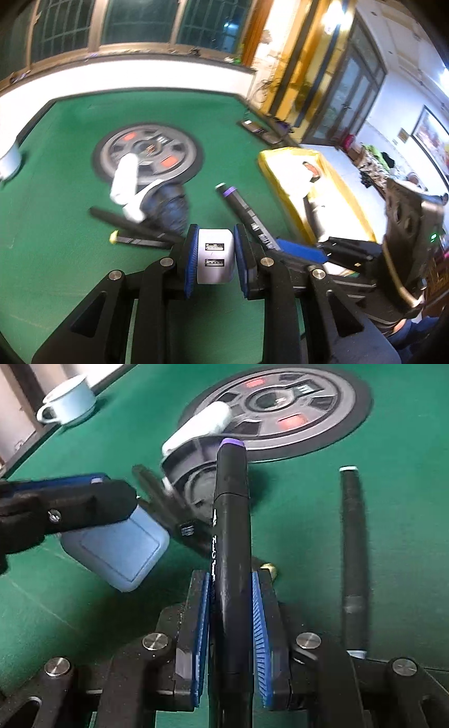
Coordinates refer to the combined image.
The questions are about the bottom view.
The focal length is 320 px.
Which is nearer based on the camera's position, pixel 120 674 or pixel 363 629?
pixel 120 674

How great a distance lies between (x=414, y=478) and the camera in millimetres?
214

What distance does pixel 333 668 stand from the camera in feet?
0.237

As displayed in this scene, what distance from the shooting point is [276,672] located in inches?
2.95

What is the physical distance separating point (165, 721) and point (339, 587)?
128mm

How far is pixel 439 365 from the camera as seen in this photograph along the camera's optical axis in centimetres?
30.8

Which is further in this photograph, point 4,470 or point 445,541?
point 4,470

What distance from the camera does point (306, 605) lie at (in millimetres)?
183

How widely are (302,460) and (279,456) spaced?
22 millimetres

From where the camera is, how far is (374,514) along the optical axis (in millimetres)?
207

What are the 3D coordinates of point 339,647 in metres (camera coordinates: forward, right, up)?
(0.079, 0.030, -0.028)

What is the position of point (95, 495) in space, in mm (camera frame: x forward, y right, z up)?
(111, -48, 18)

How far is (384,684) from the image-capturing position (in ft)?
0.226

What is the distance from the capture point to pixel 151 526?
0.154 metres

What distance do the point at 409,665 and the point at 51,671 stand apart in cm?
9.0

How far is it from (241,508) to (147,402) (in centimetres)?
38.9

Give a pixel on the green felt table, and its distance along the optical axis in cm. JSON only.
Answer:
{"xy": [421, 397], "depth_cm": 27.5}
